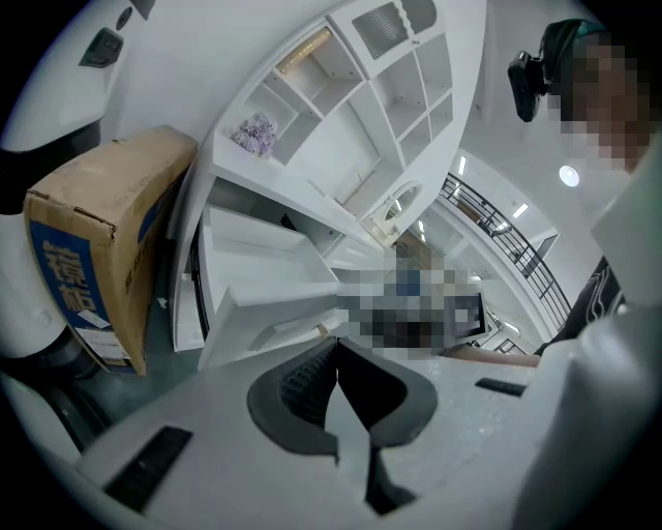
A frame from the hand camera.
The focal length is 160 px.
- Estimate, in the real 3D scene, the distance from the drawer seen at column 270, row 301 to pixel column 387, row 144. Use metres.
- about 1.092 m
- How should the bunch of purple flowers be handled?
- Gently, without crushing the blooms
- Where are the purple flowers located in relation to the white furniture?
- The purple flowers are in an open compartment of the white shelving unit.
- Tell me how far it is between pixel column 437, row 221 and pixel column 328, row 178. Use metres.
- about 4.343 m
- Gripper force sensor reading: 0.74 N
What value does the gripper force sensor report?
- The gripper force sensor reports 0.74 N.
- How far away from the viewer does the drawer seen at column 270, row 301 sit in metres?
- about 0.106 m
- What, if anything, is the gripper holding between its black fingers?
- Nothing
